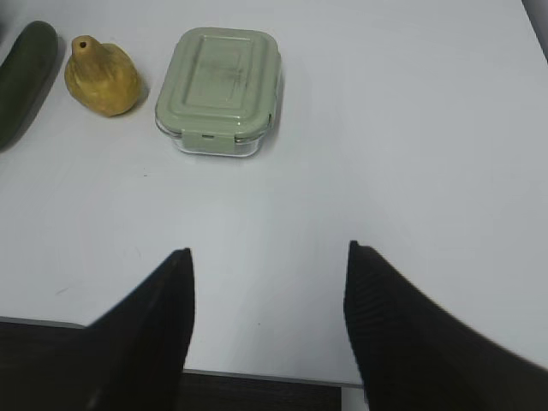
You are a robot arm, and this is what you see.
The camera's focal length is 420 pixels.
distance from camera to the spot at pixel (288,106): 45.2 centimeters
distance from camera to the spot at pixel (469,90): 47.3 centimeters
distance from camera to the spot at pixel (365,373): 10.6 centimeters
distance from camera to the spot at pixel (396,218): 38.0 centimeters
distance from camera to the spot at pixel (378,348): 9.5 centimeters
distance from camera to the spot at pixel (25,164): 40.1 centimeters
